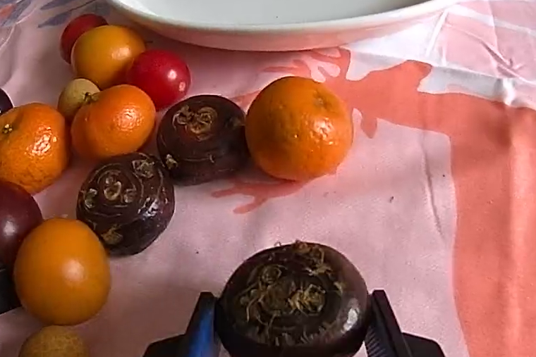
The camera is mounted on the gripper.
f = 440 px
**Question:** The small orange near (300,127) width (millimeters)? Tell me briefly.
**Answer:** 40 mm, roughly.

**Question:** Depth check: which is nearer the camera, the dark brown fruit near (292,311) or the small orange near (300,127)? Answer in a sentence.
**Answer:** It looks like the dark brown fruit is nearer.

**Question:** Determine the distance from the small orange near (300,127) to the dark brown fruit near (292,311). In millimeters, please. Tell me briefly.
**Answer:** Somewhere around 72 mm.

